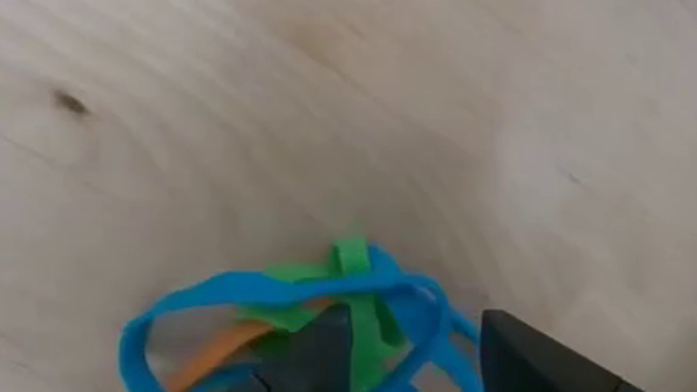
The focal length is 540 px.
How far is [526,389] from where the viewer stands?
0.078 m

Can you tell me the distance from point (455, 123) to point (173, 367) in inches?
3.39

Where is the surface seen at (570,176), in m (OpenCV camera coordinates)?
(0.054, -0.005, 0.129)

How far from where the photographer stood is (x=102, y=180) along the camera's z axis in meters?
0.114

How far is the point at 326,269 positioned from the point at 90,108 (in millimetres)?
59

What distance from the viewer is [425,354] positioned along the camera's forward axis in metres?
0.127

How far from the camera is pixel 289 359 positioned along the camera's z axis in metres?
0.077

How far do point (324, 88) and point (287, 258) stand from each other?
0.039 metres

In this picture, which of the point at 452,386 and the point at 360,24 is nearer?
the point at 360,24

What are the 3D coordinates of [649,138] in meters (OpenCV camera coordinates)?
(0.074, -0.014, 0.130)

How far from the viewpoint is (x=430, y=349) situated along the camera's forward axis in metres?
0.127

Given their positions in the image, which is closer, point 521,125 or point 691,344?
point 521,125

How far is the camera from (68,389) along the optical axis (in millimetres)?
123

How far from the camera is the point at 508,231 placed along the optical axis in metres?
0.130

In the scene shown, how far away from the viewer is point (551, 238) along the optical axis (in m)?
0.132

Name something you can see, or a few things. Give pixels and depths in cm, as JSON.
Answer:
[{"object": "table", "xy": [503, 83], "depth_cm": 12.2}]

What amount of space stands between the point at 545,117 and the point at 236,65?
0.070 meters
